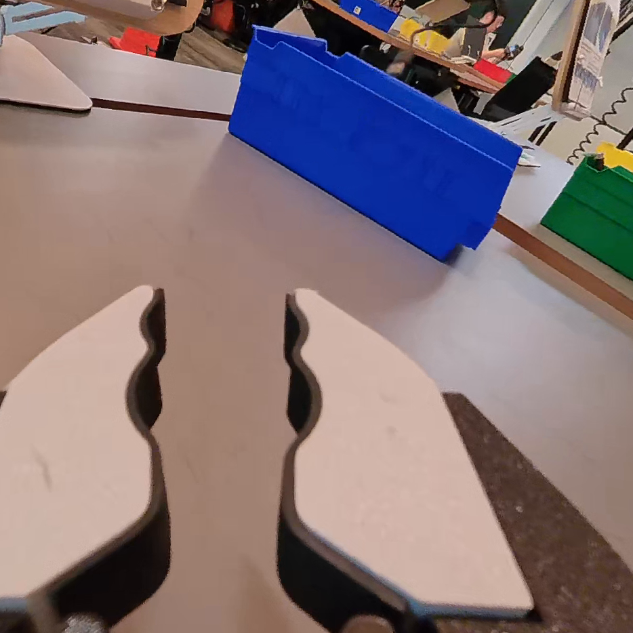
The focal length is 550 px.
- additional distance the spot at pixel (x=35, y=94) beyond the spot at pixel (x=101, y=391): 334 millimetres
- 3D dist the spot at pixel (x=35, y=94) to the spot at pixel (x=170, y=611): 419 millimetres
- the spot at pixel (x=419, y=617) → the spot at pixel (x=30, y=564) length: 46 millimetres
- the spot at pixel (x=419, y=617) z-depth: 63 millimetres
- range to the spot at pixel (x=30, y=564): 59 millimetres
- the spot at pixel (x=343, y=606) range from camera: 70 millimetres
